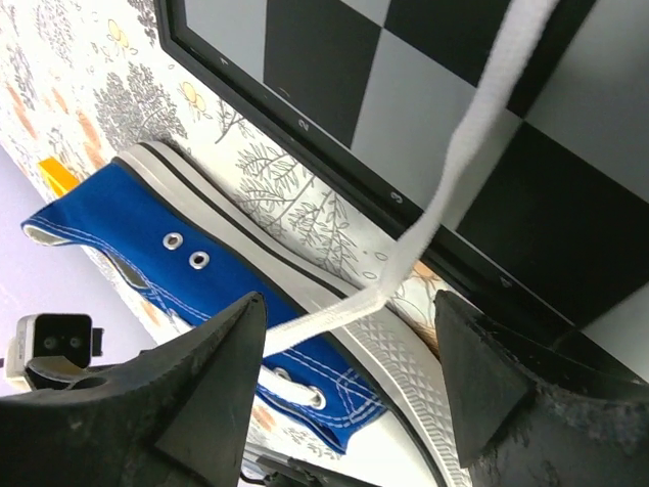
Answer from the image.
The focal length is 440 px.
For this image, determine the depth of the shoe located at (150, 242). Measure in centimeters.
About 21.4 centimeters from the camera.
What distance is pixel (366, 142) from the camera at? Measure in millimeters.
114 millimeters, roughly.
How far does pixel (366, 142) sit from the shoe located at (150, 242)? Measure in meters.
I get 0.138 meters.
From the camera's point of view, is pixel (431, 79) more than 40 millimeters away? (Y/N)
Y
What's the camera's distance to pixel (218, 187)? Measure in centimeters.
Depth: 24.2 centimeters.
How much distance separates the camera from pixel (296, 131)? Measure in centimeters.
The depth is 13.3 centimeters.
